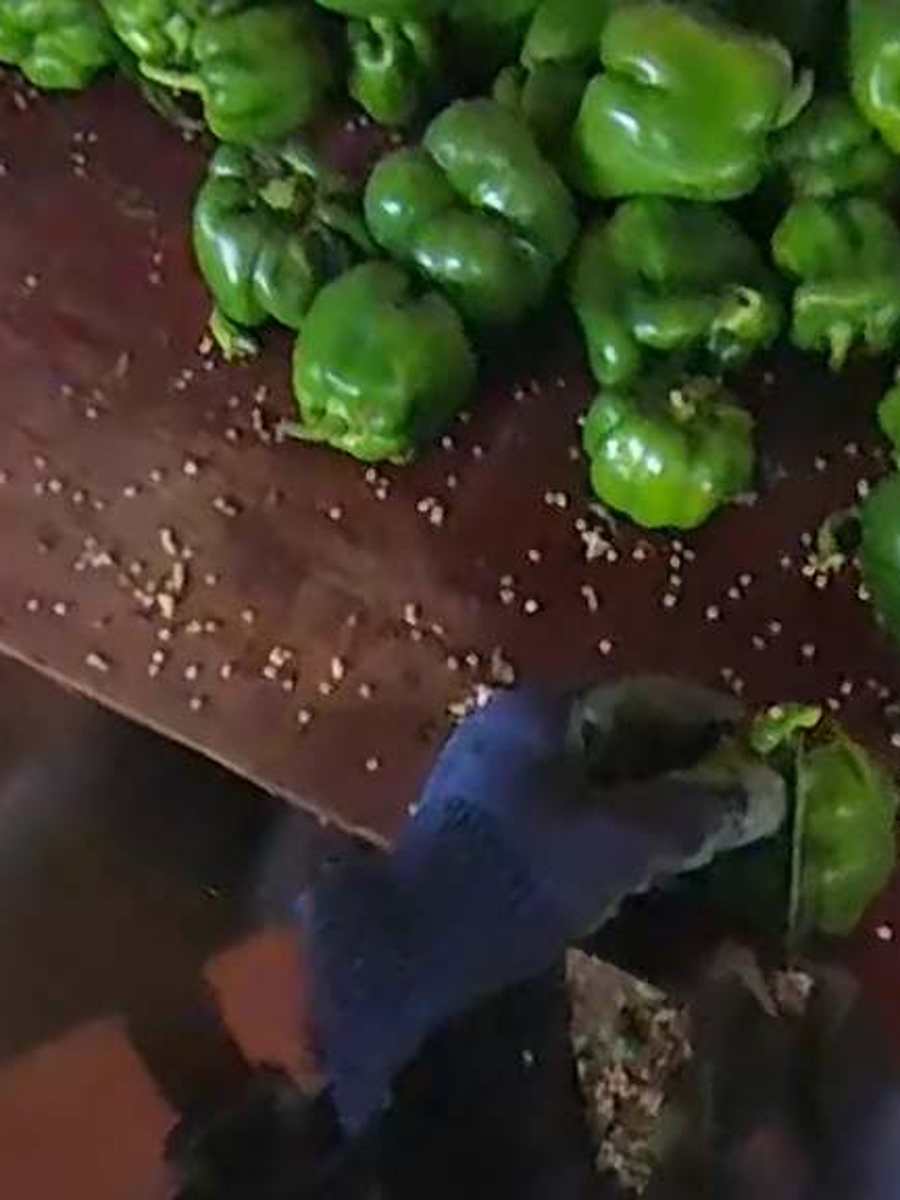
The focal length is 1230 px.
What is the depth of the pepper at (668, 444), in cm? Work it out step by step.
Edges: (581, 450), (756, 451)
Real size: about 7.2 cm
Size in the image = sqrt((756 - 581)^2 + (451 - 450)^2) = 175 px
Distance = focal length * real size / size in the image = 1230 * 7.2 / 175 = 50.6 cm
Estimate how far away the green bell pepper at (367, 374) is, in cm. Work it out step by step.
Edges: (379, 260), (379, 463)
Real size: about 8.6 cm
Size in the image = 463 - 260 = 203 px
Distance = focal length * real size / size in the image = 1230 * 8.6 / 203 = 52.1 cm
